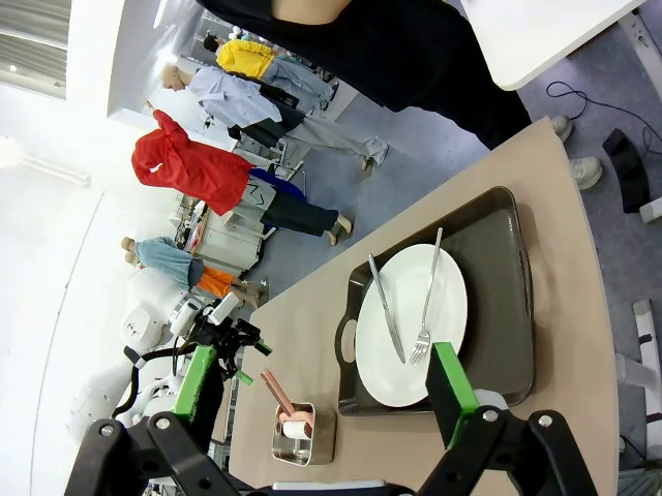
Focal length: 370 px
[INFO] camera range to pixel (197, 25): 12.8 feet
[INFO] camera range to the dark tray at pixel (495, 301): 1.5 feet
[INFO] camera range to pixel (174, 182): 8.2 feet
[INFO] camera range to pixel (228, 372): 2.3 feet
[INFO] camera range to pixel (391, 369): 1.9 feet
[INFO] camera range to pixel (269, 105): 7.5 feet
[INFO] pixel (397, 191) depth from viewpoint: 7.7 feet
